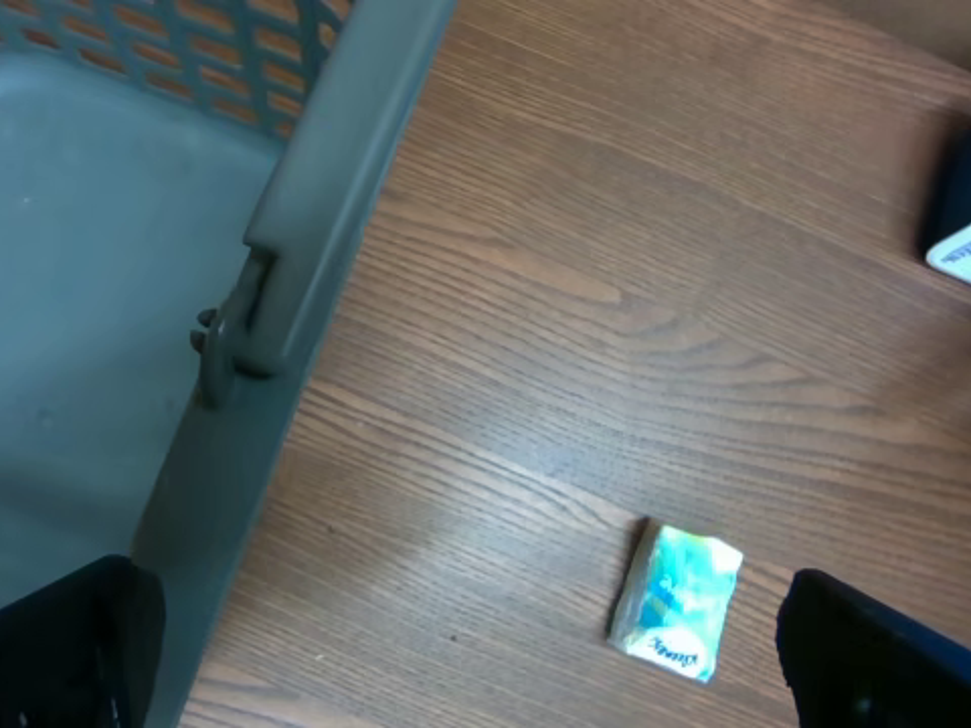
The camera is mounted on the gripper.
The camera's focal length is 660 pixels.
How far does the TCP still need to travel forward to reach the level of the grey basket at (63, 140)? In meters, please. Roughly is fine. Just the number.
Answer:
0.33
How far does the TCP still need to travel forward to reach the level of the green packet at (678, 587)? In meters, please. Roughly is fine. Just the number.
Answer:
0.19
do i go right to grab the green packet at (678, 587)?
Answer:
yes
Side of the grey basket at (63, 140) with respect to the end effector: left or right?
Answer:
left
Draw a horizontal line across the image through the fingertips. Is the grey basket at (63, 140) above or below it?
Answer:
above
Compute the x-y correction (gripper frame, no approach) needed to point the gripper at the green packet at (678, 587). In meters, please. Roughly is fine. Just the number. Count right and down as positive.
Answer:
[0.12, 0.19]
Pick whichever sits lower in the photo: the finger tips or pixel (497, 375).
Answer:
the finger tips
